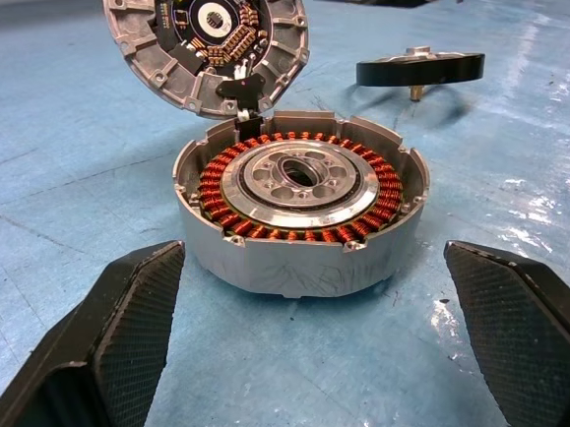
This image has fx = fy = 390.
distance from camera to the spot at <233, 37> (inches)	7.0
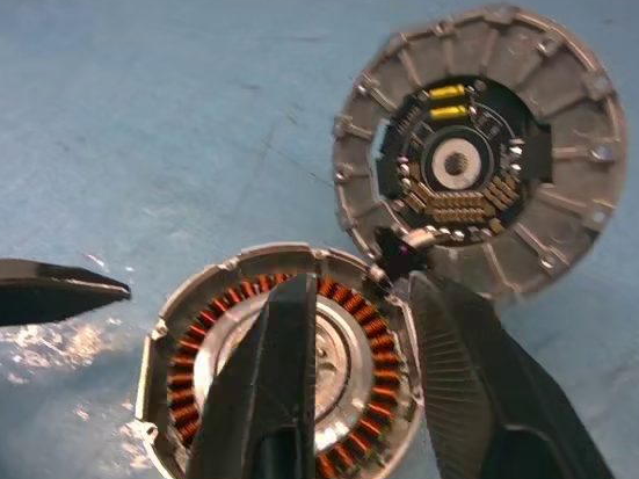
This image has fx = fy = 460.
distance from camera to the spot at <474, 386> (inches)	2.8
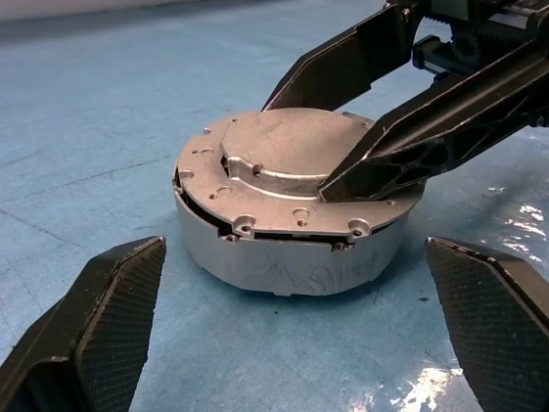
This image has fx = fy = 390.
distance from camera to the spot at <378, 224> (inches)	4.7
